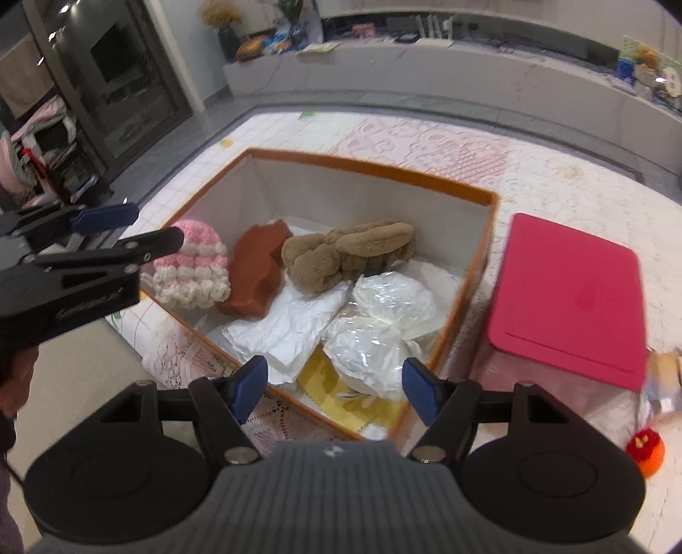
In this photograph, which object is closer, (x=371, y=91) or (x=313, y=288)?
(x=313, y=288)

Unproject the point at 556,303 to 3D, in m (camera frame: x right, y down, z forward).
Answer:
(0.141, 0.010, 0.171)

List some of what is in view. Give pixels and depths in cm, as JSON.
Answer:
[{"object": "brown plush toy", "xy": [345, 255], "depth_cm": 28.0}, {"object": "orange-rimmed box", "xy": [486, 237], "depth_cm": 21.2}]

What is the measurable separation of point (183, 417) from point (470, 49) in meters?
1.814

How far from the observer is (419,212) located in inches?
11.93

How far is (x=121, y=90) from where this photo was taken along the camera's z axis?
1737mm

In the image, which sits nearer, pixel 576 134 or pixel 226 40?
pixel 576 134

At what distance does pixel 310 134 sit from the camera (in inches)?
23.67

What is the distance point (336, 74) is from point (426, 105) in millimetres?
651

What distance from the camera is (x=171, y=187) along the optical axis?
1.942 feet

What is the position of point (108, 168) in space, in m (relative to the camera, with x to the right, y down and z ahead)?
(-1.795, -0.935, 1.901)

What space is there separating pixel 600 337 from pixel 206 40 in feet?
9.769

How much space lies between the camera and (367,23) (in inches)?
59.15

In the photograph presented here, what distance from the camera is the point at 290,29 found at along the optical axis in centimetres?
162.0

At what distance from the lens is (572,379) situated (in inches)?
6.53

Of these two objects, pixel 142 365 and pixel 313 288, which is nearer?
pixel 313 288

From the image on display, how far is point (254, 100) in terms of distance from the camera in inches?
81.57

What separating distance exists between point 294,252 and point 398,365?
136 millimetres
